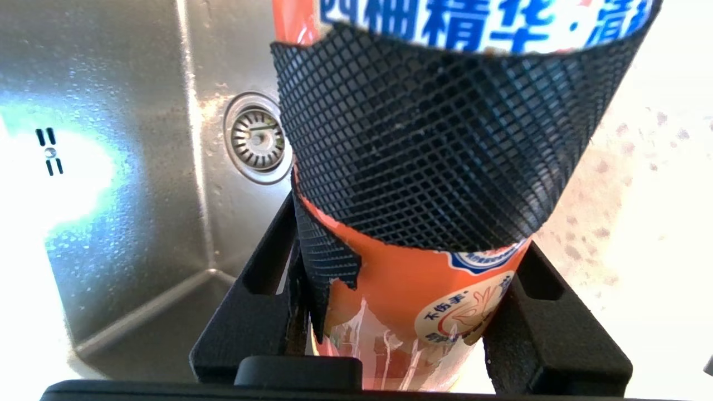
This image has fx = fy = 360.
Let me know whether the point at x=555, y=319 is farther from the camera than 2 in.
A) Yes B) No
A) Yes
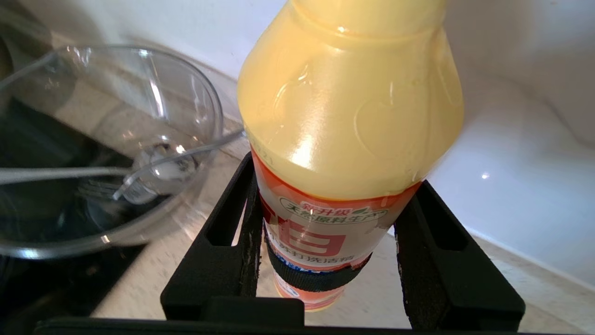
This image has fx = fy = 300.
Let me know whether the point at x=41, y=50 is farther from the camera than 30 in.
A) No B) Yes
A) No
